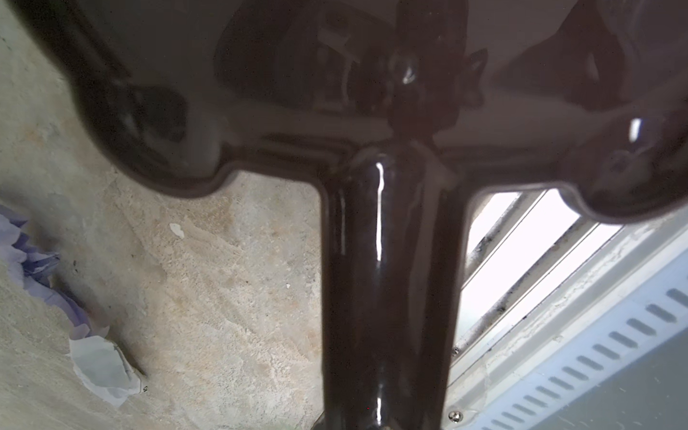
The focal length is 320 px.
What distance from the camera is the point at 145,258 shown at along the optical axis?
0.660 feet

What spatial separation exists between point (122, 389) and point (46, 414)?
6.64 inches

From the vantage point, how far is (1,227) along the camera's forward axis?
0.612ft

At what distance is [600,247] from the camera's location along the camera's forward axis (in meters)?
0.14

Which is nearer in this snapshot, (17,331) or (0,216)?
(0,216)

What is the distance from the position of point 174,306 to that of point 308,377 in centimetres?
10.2

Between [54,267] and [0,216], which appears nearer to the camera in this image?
[0,216]

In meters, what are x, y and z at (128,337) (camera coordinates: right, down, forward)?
(-0.156, 0.085, 0.241)

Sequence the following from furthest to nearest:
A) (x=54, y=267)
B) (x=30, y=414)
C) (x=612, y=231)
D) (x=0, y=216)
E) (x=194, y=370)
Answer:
(x=30, y=414), (x=194, y=370), (x=54, y=267), (x=0, y=216), (x=612, y=231)

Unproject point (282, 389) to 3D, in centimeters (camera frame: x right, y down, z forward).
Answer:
(-4.7, 12.6, 23.9)

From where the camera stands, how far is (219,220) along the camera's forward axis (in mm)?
179

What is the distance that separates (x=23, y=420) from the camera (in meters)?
0.34

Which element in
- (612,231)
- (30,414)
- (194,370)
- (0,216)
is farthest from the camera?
(30,414)

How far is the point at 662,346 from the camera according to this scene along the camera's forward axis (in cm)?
15.5

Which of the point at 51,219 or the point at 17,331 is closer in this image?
the point at 51,219

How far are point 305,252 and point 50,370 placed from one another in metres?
0.27

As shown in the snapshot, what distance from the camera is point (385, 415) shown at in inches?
2.80

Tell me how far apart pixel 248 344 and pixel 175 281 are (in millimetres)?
61

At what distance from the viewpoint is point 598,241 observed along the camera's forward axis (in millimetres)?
140

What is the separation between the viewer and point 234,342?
0.731 feet

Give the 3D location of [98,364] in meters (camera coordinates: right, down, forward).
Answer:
(-0.166, 0.096, 0.224)

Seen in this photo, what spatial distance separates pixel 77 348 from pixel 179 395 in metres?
0.09

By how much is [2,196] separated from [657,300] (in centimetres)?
35.4
